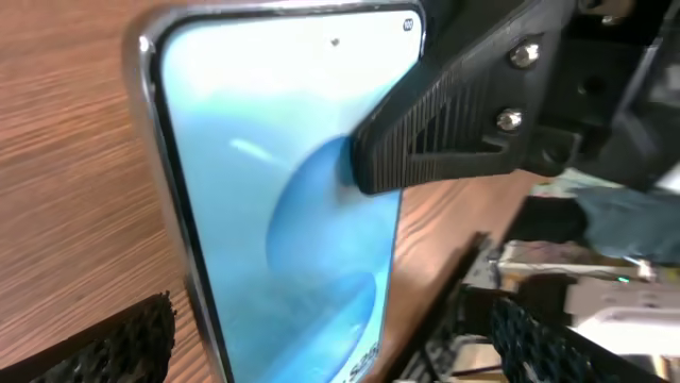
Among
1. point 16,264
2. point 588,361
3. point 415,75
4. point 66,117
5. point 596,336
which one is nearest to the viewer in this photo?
point 588,361

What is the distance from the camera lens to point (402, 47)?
3.20 inches

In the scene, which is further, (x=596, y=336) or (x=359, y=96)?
(x=596, y=336)

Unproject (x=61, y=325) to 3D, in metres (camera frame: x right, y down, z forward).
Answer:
(-0.167, 0.079, 0.204)

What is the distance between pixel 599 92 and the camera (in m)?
0.114

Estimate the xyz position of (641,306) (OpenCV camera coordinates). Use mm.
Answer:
(269, 102, 305)

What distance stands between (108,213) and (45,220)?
0.032 metres

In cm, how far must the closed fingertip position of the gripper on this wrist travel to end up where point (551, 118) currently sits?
10.0

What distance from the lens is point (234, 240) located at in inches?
2.79

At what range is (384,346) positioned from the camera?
0.390 m

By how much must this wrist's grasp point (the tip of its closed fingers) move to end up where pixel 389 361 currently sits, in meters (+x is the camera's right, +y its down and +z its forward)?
(0.057, 0.159, 0.298)

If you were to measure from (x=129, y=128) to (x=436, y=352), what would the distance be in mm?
389

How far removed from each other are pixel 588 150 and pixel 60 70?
0.287 metres

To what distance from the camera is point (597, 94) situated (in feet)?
0.376

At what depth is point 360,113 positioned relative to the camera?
0.080m

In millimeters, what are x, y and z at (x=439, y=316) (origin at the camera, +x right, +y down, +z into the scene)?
(125, 156, 435)

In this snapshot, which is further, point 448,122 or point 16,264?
point 16,264

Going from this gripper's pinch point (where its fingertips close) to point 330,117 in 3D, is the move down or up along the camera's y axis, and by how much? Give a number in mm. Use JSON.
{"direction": "up", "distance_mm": 50}

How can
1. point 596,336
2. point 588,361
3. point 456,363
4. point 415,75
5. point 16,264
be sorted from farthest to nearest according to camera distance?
1. point 456,363
2. point 596,336
3. point 16,264
4. point 415,75
5. point 588,361

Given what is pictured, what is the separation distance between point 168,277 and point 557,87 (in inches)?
10.03

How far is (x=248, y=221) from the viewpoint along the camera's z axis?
7.1 centimetres

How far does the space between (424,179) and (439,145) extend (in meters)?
0.011

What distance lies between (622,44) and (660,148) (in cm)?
4.3

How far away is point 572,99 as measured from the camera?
0.118 meters

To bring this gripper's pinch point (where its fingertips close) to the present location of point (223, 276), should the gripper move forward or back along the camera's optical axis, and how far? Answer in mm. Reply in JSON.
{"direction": "back", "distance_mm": 23}

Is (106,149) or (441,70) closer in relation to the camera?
(441,70)

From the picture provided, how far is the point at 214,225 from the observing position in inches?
2.61
